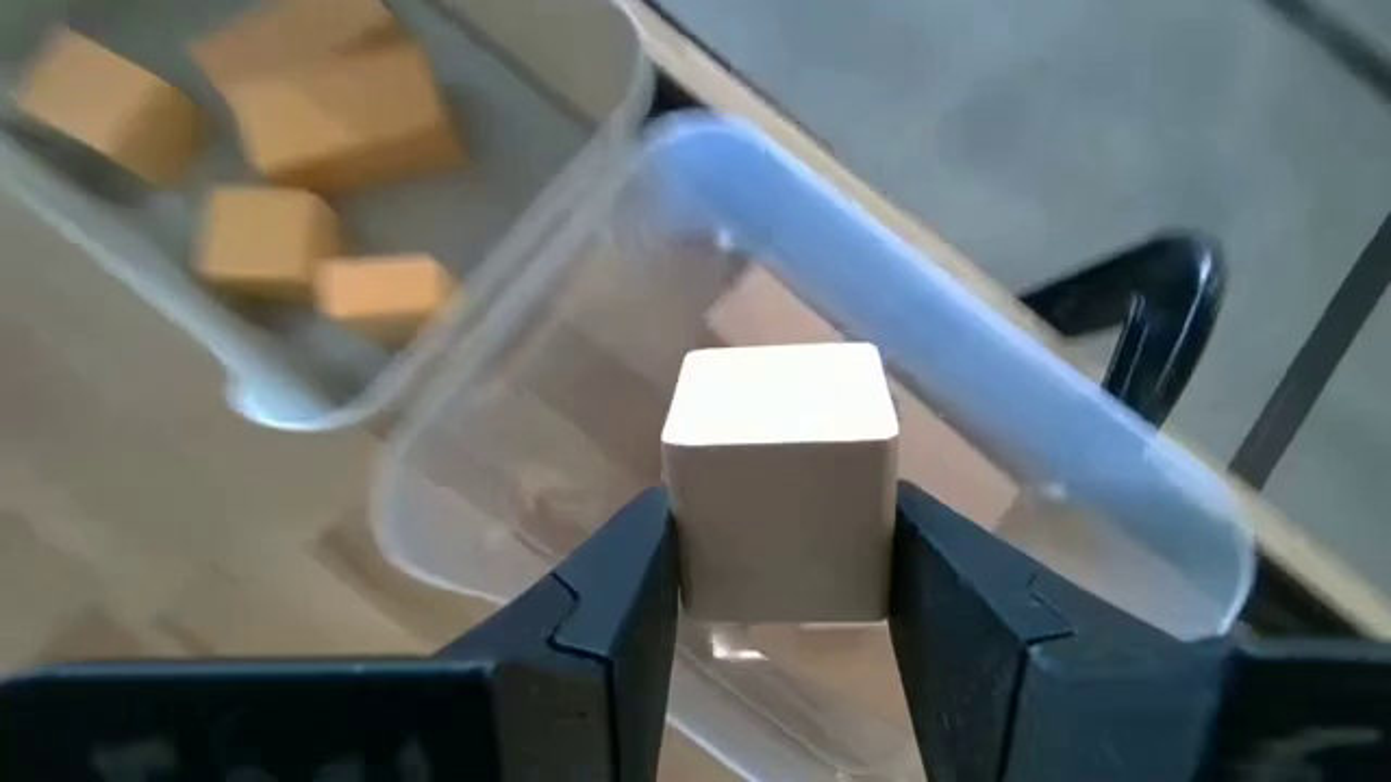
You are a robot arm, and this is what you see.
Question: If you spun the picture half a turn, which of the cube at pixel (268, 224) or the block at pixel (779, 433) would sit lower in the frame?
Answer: The cube

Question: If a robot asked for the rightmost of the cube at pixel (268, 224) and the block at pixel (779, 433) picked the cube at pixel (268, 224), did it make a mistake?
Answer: Yes

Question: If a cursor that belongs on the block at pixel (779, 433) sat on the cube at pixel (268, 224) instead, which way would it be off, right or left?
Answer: Left

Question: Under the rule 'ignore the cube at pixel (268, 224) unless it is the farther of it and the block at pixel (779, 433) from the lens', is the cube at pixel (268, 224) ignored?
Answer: No

